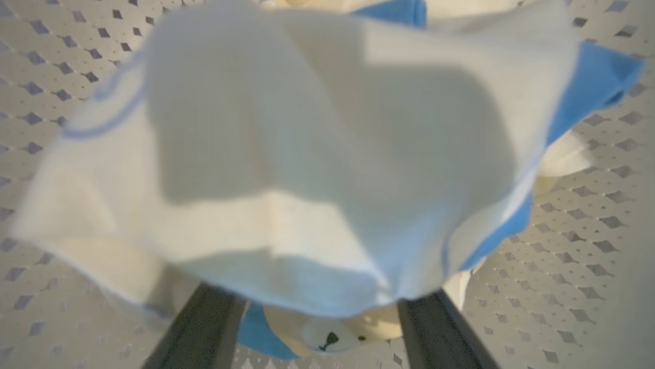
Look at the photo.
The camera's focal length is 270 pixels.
If I'm looking through this camera, how far away is pixel (485, 294)?
26.0 centimetres
If I drew a straight line from pixel (44, 283) to pixel (105, 334), how long would it be?
5.7 centimetres
What is the Euclidean distance between pixel (97, 364) and pixel (21, 179)?
15.1 centimetres
Could you check if pixel (21, 179) is closer to the camera than 10 centimetres?
No
When you look at this photo, can you tell me which of the two, pixel (506, 321) or pixel (97, 364), is positioned farther away from the camera that took it?
Pixel (506, 321)
